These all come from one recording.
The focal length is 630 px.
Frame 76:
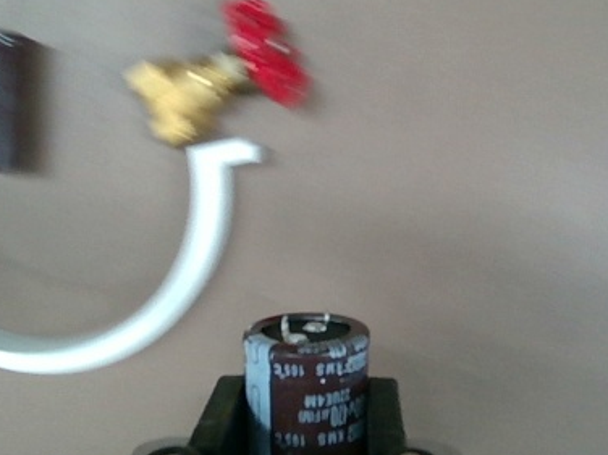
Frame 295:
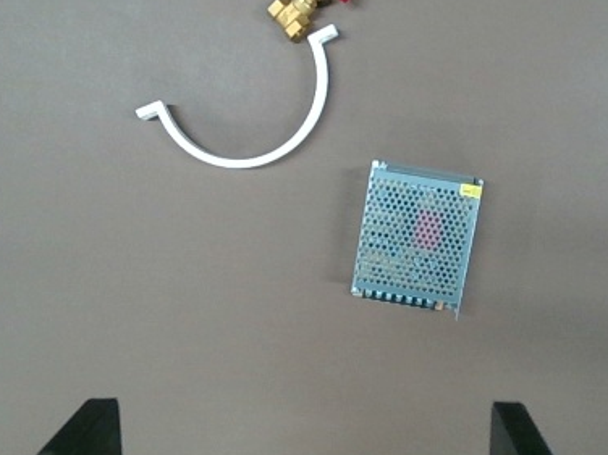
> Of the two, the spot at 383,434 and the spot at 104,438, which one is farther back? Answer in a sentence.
I'd go with the spot at 383,434.
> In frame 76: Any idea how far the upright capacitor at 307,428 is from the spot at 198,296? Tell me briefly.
0.180 meters or so.
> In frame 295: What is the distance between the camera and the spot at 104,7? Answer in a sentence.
It's about 0.592 meters away.
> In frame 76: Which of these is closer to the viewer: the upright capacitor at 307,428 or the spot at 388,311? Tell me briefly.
Looks like the upright capacitor at 307,428.
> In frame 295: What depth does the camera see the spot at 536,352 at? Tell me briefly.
About 0.599 meters.
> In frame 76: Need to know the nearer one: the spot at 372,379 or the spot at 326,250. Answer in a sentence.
The spot at 372,379 is nearer the lens.
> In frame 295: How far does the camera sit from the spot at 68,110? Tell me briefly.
Around 0.611 meters.
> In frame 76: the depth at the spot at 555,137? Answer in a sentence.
It's 0.303 meters away.
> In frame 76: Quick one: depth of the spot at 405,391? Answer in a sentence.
I'd say 0.321 meters.
